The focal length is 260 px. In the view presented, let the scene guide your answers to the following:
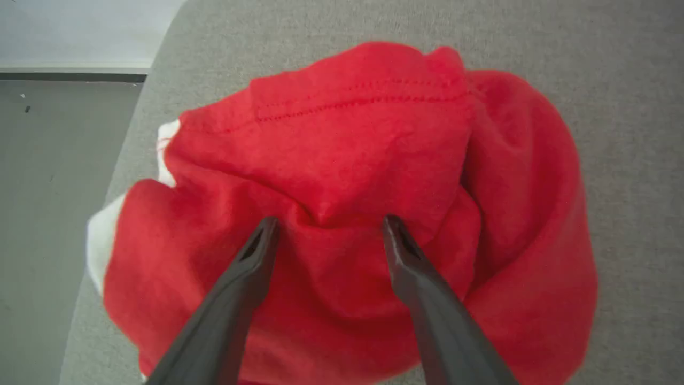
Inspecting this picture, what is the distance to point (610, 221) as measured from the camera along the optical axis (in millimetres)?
125

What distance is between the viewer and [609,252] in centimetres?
12.2

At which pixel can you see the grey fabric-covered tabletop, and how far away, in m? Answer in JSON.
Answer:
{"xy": [614, 80], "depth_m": 0.147}

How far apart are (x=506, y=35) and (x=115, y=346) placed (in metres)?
0.328

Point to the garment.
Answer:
[342, 161]

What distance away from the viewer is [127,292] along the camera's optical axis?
103mm

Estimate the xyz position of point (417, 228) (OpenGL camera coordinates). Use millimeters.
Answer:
(30, -9, -103)

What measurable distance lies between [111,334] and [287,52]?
229 millimetres

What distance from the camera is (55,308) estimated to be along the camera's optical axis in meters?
0.578

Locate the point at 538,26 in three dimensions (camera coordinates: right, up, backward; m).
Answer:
(0.132, 0.119, -0.166)

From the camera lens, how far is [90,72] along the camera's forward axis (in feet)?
2.298

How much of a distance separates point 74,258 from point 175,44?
68.8 cm

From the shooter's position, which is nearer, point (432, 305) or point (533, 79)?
point (432, 305)

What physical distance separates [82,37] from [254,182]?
2.489 feet

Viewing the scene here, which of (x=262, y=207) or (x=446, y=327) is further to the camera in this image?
(x=262, y=207)

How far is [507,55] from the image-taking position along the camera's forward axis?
0.529 feet

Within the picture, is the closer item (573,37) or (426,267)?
(426,267)

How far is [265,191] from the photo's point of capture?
107mm

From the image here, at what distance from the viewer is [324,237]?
0.326ft
